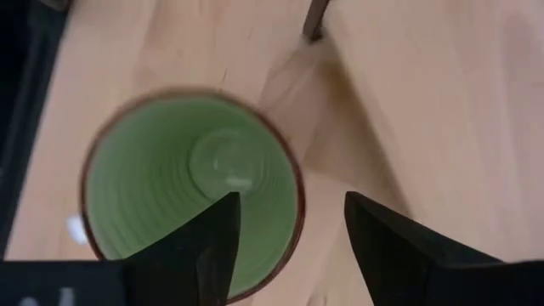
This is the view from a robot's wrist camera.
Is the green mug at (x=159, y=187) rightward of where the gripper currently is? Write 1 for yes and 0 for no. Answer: 0
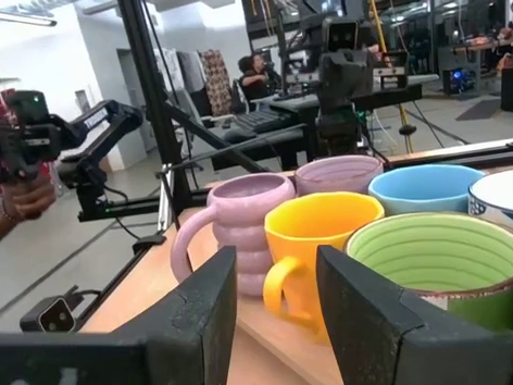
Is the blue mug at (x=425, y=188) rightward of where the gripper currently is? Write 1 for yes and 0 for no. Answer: 1
